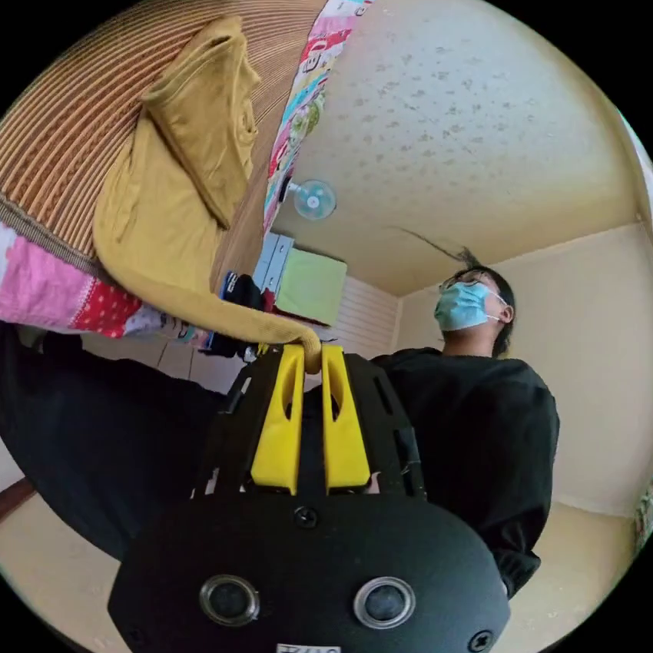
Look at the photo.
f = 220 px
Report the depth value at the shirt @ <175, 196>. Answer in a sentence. Relative to the camera, the shirt @ <175, 196> sits at a depth of 231 mm.
